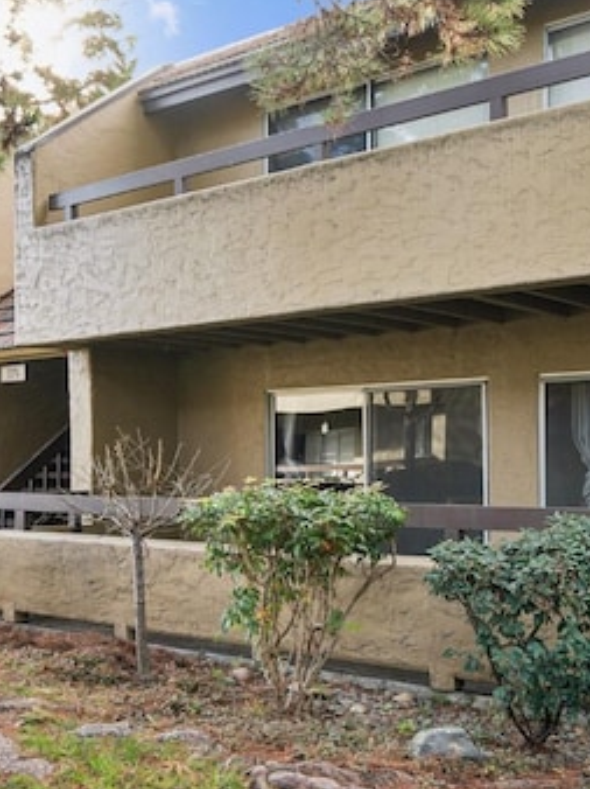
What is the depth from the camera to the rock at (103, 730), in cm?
584.8
